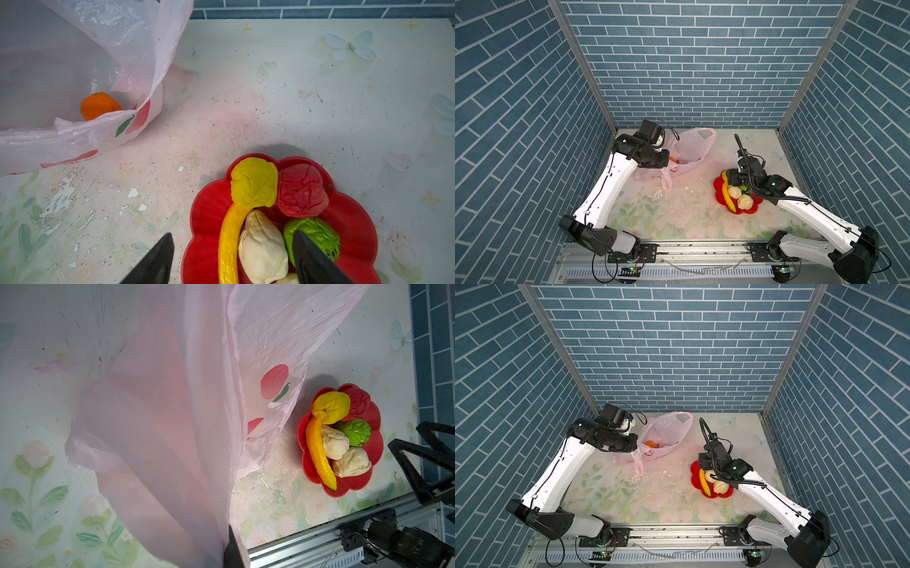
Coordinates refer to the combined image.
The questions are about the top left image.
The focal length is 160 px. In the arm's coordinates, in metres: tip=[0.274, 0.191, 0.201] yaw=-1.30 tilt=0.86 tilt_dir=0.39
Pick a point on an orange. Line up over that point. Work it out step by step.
Orange: at (100, 105)
Where the gripper would land: (244, 225)
Error right in the image ≈ -0.257 m
Error up in the image ≈ 0.192 m
Image right, in the arm's axes = (cos(yaw), sin(yaw)) = (cos(-1.30), sin(-1.30)) = (0.267, -0.964)
Image up, in the arm's axes = (-sin(yaw), cos(yaw)) = (0.964, 0.267)
Move = error right * image right + error up * image up = -0.257 * (0.267, -0.964) + 0.192 * (0.964, 0.267) = (0.116, 0.299) m
Goal = tip + move = (0.274, 0.191) + (0.116, 0.299) = (0.390, 0.490) m
Distance to move = sqrt(0.116^2 + 0.299^2) = 0.321 m
Already lined up (within 0.02 m)? 0.321 >= 0.02, so no
